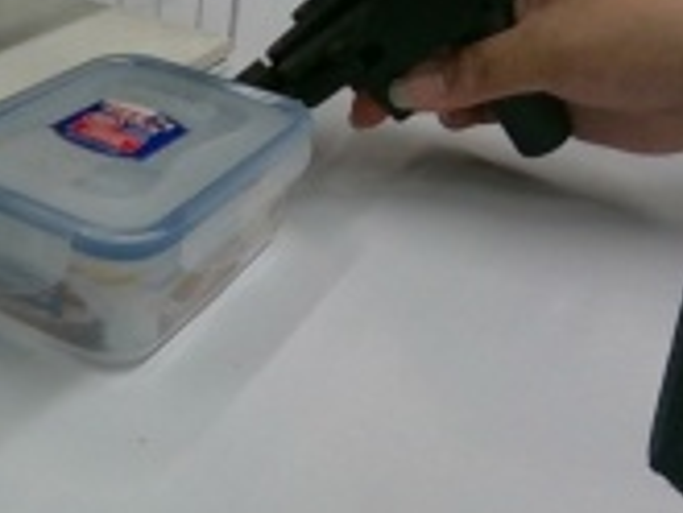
> Can you tell how far the box at x=117, y=204 is from the camera?
9.8 in
> How much distance lies between the box at x=117, y=204 and the spot at pixel x=238, y=481, point to point?
3.3 in
> Estimate the distance between the camera and the spot at pixel x=246, y=506.
9.1 in
> What's the z-distance of the spot at pixel x=544, y=295 from the camera?
13.6 in
> Next: the spot at pixel x=84, y=72 or the spot at pixel x=242, y=461, which is closer to the camera?
the spot at pixel x=242, y=461
> What's the length of the vector from the spot at pixel x=594, y=453 to the spot at pixel x=544, y=295?
3.2 in
